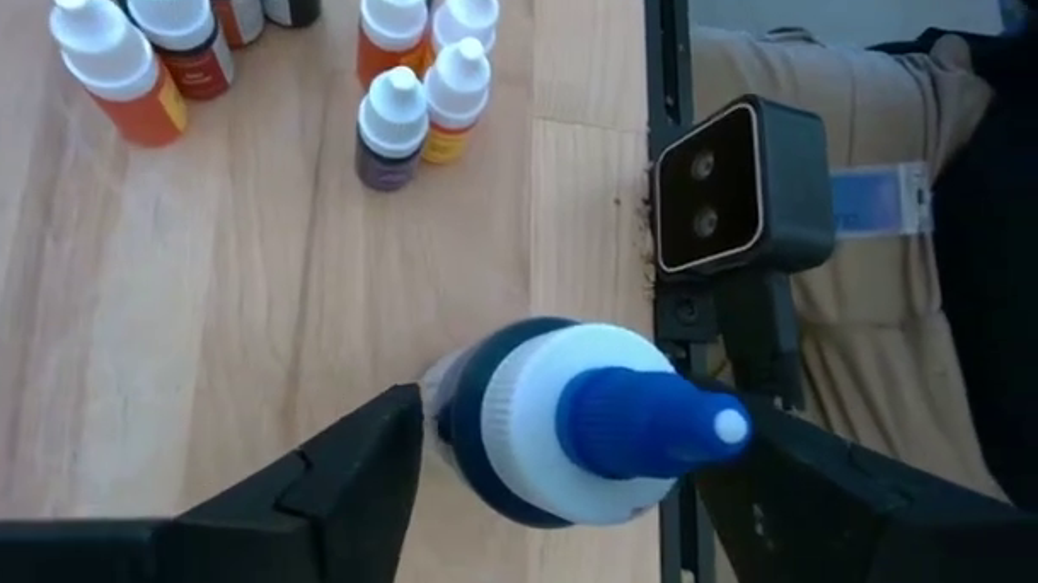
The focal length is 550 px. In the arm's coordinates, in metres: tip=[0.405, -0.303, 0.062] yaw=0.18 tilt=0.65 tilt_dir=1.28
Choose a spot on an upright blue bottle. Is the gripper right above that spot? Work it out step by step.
Upright blue bottle: at (582, 423)
Spot straight below the gripper: (548, 394)
Offset right in the image ~ -0.014 m (measured in the arm's xy plane; from this camera angle, the point appears right of the landing spot)
Offset up in the image ~ -0.006 m
Image right, in the arm's axes = (cos(yaw), sin(yaw)) = (cos(0.18), sin(0.18)) = (0.984, 0.179)
Image up, in the arm's axes = (-sin(yaw), cos(yaw)) = (-0.179, 0.984)
Move = offset right * image right + offset up * image up = -0.014 * (0.984, 0.179) + (-0.006) * (-0.179, 0.984) = (-0.013, -0.008) m
Target = tip + move = (0.405, -0.303) + (-0.013, -0.008) = (0.392, -0.311) m
Length of the move = sqrt((-0.013)**2 + (-0.008)**2) = 0.015 m
Lined up (within 0.02 m)? 0.015 < 0.02, so yes
